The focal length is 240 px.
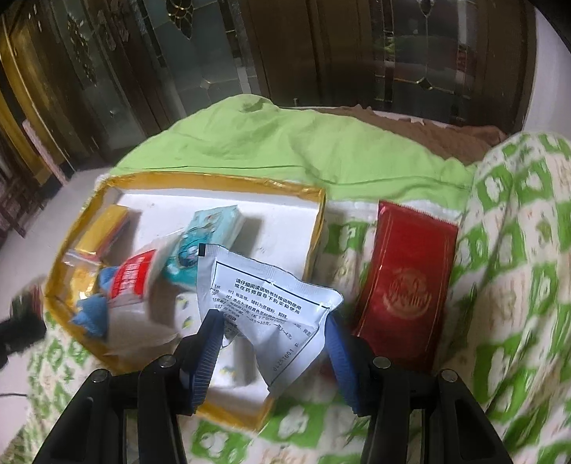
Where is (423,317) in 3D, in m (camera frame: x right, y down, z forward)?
(0.101, 0.059, 0.144)

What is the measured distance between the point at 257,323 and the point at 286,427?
3.62 inches

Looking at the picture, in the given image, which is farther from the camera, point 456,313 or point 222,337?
point 456,313

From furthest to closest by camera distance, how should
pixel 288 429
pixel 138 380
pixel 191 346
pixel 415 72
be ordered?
pixel 415 72 → pixel 288 429 → pixel 191 346 → pixel 138 380

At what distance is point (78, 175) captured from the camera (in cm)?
167.2

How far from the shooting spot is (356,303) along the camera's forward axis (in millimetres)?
171

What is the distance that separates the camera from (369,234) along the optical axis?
211 mm

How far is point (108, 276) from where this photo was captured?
191 millimetres

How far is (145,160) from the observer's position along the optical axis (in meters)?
0.298

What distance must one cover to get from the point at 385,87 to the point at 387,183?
26.53 inches

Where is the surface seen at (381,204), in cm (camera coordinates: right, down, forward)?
(9.1, -2.7, 21.3)

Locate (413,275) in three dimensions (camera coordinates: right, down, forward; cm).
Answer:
(9.9, 3.2, 16.4)

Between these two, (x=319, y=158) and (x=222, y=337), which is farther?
(x=319, y=158)

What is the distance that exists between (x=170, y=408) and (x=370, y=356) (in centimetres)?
7.2

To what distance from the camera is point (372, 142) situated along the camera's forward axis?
254 mm

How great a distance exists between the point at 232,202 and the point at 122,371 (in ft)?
0.622

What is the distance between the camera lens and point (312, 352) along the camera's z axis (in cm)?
10.9

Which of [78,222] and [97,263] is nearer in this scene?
[97,263]

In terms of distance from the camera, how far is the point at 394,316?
0.150 m

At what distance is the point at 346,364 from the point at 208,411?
10.4cm

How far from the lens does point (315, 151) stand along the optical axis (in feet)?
0.850

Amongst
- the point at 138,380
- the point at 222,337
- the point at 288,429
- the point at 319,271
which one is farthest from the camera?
the point at 319,271

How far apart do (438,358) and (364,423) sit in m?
0.070
